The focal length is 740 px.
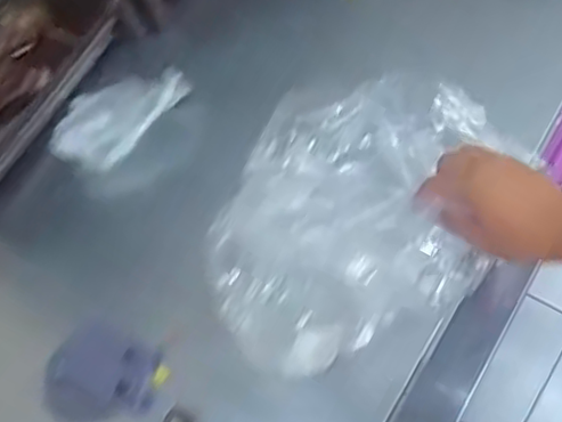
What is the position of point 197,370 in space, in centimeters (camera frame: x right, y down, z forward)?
(-9.2, 18.2, 86.6)

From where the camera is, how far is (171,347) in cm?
87.2

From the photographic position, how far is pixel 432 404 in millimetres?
1349

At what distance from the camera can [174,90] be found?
0.752m

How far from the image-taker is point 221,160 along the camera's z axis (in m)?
0.875

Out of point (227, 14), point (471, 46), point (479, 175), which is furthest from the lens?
point (227, 14)

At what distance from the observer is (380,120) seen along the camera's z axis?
679mm

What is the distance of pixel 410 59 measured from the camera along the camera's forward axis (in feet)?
2.679

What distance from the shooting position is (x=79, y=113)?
743mm

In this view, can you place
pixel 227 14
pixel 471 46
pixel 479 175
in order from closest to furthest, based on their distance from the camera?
pixel 479 175, pixel 471 46, pixel 227 14

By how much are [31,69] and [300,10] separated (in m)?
0.296

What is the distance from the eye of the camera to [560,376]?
133.7 cm

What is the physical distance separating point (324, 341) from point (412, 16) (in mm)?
410

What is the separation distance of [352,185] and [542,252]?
0.667 ft

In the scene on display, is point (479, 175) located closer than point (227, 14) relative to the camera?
Yes

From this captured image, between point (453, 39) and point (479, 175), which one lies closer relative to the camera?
point (479, 175)

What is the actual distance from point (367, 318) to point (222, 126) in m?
0.363

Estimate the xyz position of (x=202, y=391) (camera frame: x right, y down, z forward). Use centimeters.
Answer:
(-8.7, 20.7, 86.5)

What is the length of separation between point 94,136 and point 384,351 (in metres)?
0.338

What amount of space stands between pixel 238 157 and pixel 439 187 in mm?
356

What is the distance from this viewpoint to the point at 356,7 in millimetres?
839

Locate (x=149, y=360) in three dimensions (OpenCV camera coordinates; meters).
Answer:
(-0.108, 0.127, 0.648)
